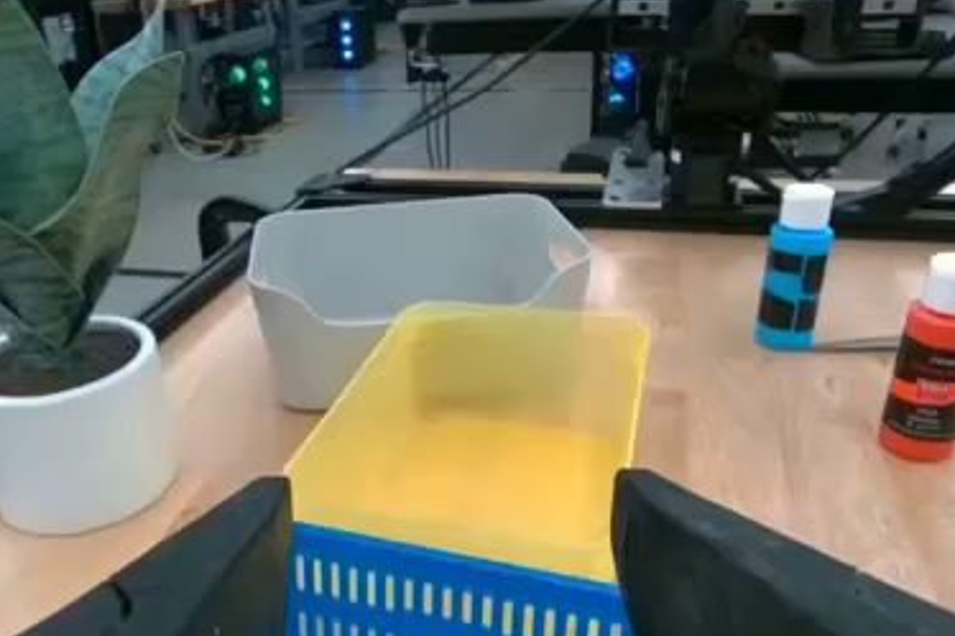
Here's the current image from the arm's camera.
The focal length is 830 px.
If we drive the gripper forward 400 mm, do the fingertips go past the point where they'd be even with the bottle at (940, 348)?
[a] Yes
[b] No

a

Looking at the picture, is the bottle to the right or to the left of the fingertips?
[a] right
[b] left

a

